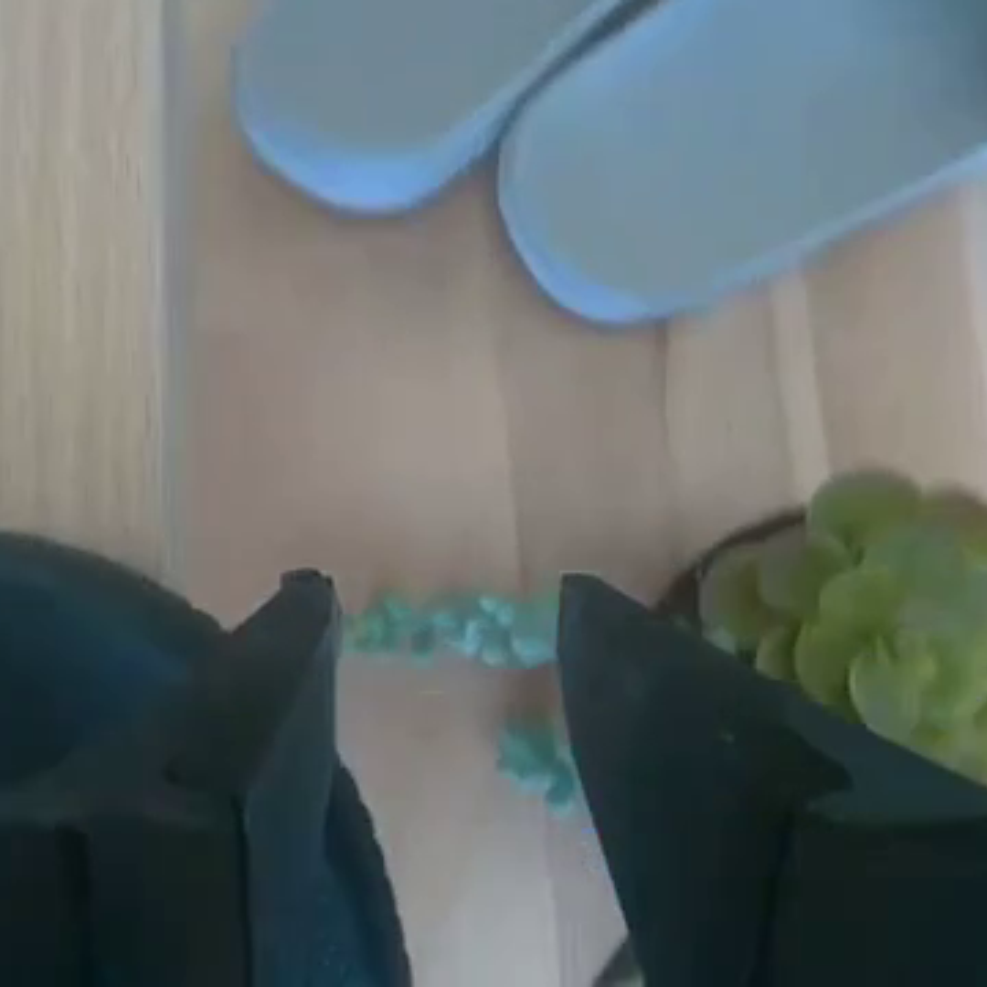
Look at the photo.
The left/right gap between the gripper fingers and the small green potted plant @ (897, 615) measures 10.0 centimetres right.
The approach-axis offset between the TCP and the small green potted plant @ (897, 615) is 7.0 centimetres.
